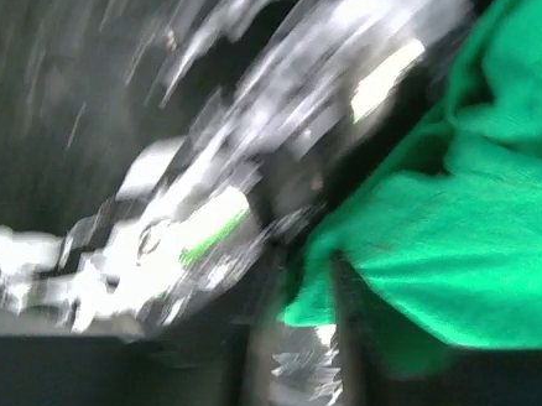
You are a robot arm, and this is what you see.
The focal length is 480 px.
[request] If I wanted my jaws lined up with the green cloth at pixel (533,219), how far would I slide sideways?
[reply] 2.5 inches right
